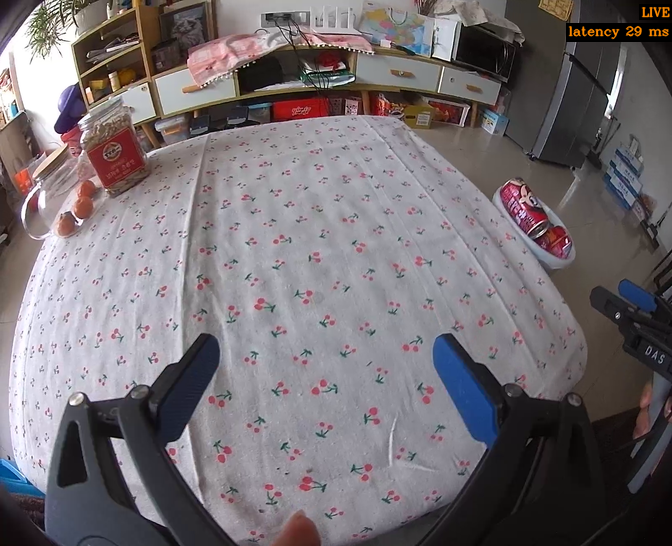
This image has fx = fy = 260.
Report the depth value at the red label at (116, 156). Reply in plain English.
It's about 27.1 centimetres away.

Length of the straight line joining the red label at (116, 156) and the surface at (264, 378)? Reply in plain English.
About 38.3 centimetres.

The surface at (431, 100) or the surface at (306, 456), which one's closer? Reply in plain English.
The surface at (306, 456) is nearer the lens.

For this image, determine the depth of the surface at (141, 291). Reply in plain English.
The surface at (141, 291) sits about 21.4 centimetres away.

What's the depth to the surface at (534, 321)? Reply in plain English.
About 20.0 centimetres from the camera.

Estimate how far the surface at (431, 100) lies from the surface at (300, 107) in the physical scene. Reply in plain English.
Roughly 75.2 centimetres in a straight line.

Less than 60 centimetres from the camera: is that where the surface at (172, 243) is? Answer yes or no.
yes

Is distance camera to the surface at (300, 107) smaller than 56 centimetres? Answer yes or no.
no

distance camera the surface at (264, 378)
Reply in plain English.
Depth: 17.8 centimetres.

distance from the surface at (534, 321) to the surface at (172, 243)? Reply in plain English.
Looks like 40.2 centimetres.

